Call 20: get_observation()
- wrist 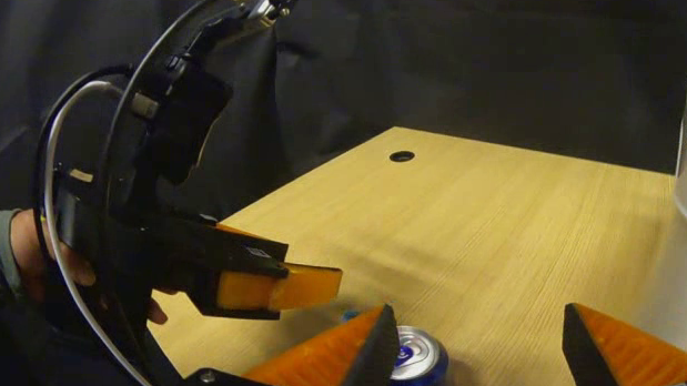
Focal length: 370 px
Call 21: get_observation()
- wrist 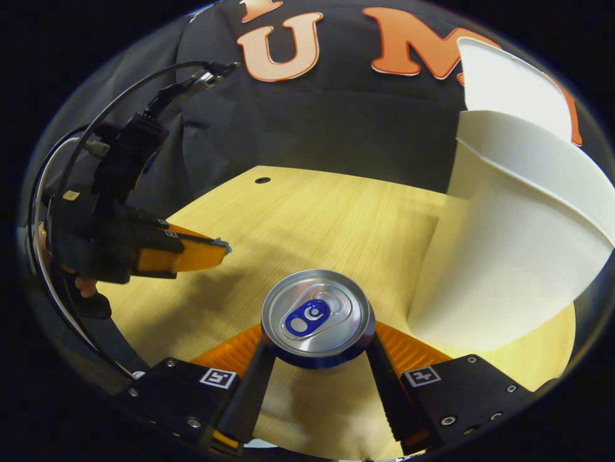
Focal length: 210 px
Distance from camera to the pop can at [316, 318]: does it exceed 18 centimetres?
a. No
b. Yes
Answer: a.
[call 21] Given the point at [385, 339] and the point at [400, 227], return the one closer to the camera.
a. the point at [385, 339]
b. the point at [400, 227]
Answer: a.
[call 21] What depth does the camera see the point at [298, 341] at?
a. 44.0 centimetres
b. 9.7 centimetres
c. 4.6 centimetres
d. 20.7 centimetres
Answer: b.
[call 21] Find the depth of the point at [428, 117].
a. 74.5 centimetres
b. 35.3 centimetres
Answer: b.
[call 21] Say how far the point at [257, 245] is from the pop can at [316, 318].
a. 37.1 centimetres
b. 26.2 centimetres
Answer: b.
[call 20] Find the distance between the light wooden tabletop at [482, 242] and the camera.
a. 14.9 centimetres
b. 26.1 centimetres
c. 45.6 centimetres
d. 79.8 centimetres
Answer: c.
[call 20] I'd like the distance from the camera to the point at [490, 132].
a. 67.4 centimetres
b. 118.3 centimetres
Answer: a.
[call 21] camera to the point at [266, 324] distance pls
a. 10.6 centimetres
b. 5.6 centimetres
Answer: a.
